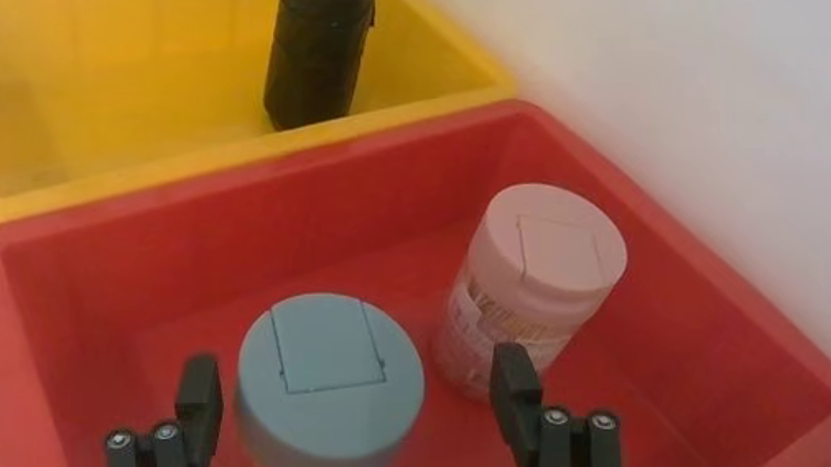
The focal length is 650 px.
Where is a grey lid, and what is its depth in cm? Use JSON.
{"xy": [328, 387], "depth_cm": 16.6}
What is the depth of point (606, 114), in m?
0.291
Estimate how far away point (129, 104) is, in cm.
35.5
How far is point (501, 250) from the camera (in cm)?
20.9
